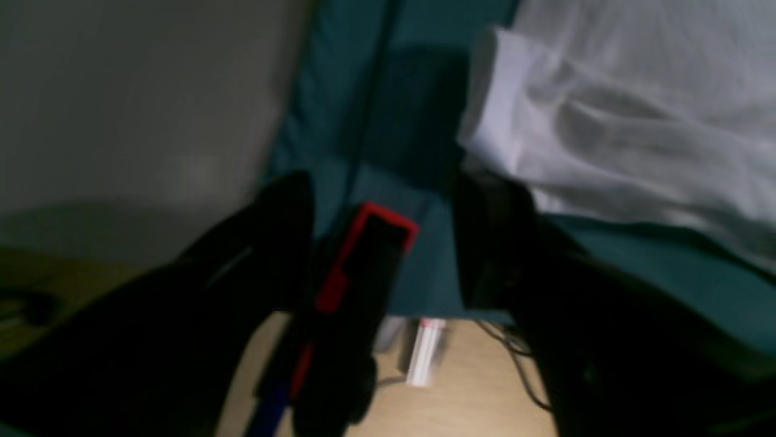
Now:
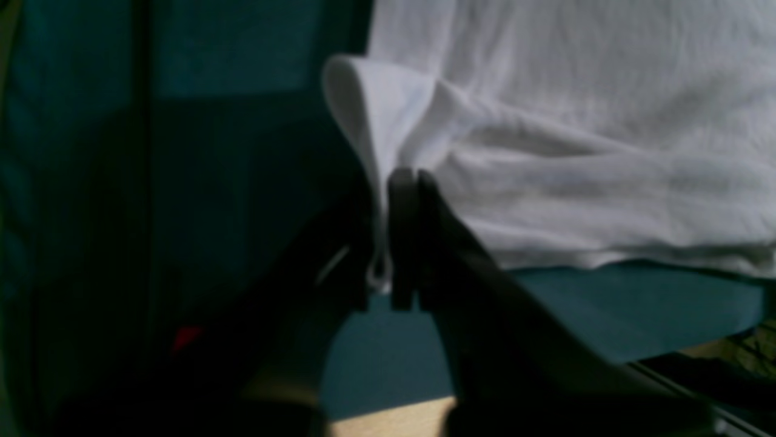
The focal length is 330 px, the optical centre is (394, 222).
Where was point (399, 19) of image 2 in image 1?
[531, 34]
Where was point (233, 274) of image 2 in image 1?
[402, 183]
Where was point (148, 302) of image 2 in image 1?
[349, 191]
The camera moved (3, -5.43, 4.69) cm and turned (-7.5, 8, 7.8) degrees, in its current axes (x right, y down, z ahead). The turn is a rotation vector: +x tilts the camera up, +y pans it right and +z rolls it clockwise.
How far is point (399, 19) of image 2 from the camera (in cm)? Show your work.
In image 1: (531, 34)
Lens distortion: small
Without the rotation = (531, 34) rotated by (7.5, -8, -7.8) degrees = (459, -33)
Shift in x = 459 − 399 = 60 px
Pixels from centre = 459 − 394 = 65 px
Depth = (focal length × move right − pixels from centre × move ahead) / shift = (330 × 3 − 65 × 4.69) / 60 = (990 − 304.85) / 60 = 685.15 / 60 = 11.4 cm
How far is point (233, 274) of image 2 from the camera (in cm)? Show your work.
In image 1: (402, 183)
Lens distortion: small
Without the rotation = (402, 183) rotated by (7.5, -8, -7.8) degrees = (347, 140)
Shift in y = 140 − 274 = -134 px
Pixels from centre = 140 − 222 = -82 px
Depth = (focal length × move down − pixels from centre × move ahead) / shift = (330 × (-5.43) − (-82) × 4.69) / (-134) = (-1791.9 − (-384.58)) / (-134) = -1407.32 / (-134) = 10.5 cm
